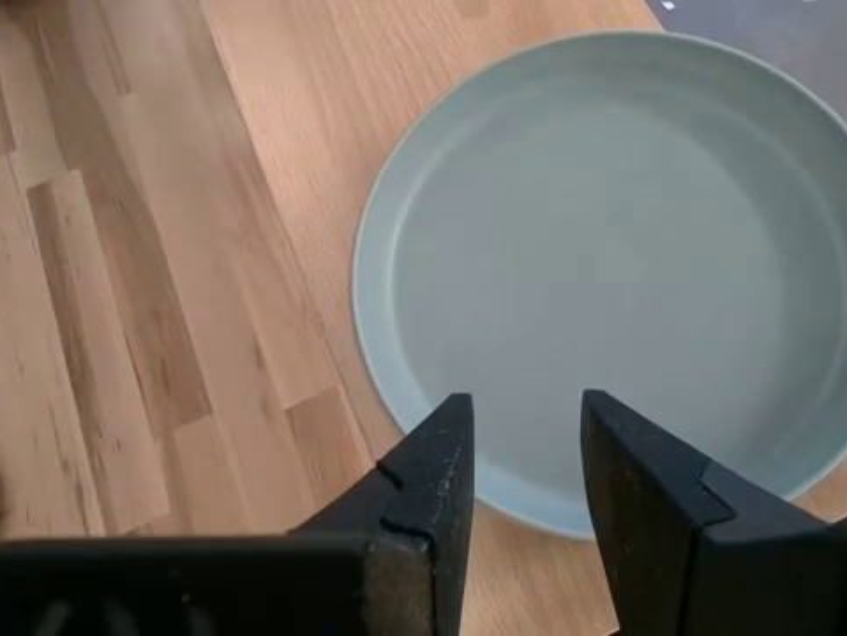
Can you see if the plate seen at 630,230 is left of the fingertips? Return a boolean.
false
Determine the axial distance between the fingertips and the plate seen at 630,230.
12.4 cm
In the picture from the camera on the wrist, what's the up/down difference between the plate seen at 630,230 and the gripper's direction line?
1.0 cm up
